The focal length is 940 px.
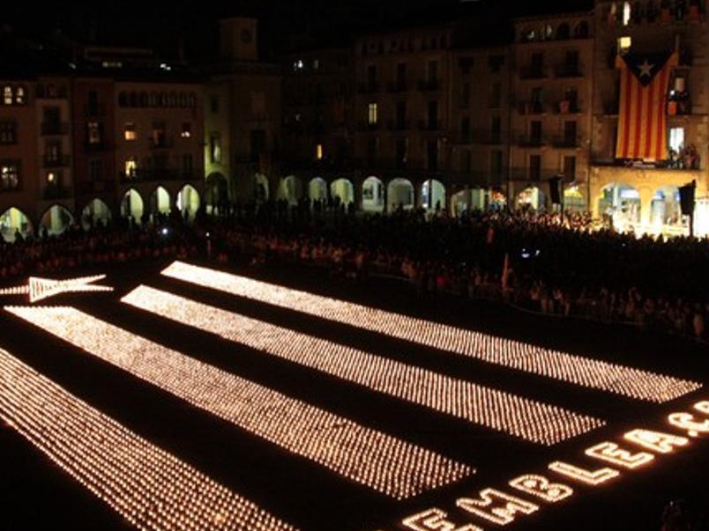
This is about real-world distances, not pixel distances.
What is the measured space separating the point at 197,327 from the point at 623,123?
3069 cm

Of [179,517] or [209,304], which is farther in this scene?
[209,304]

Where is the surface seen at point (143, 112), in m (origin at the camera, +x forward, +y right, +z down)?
(63.33, -14.22, -10.33)

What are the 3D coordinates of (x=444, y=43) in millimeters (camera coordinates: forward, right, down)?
(63577, 5998, -14784)

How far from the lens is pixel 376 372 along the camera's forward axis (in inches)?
1031

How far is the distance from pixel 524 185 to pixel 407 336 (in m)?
31.1

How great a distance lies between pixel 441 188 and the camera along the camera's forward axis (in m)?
66.6

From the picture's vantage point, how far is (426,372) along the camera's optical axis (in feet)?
85.7

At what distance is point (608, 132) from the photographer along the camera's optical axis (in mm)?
54776

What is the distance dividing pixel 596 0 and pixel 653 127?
27.1 ft

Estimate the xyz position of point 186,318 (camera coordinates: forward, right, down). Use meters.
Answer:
(33.31, -5.98, 1.88)

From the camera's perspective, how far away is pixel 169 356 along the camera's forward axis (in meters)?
28.2

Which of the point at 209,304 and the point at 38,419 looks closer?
the point at 38,419

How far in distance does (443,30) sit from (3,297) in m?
37.0

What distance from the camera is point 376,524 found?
54.0 feet

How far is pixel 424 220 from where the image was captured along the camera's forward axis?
4805 centimetres

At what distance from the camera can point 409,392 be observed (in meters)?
24.2

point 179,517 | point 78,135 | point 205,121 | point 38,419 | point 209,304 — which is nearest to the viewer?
point 179,517

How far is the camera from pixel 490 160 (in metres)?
61.2

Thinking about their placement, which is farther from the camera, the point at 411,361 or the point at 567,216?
the point at 567,216

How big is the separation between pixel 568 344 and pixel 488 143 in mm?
33899

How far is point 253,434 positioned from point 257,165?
5339cm

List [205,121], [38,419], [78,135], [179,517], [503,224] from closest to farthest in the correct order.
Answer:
[179,517]
[38,419]
[503,224]
[78,135]
[205,121]
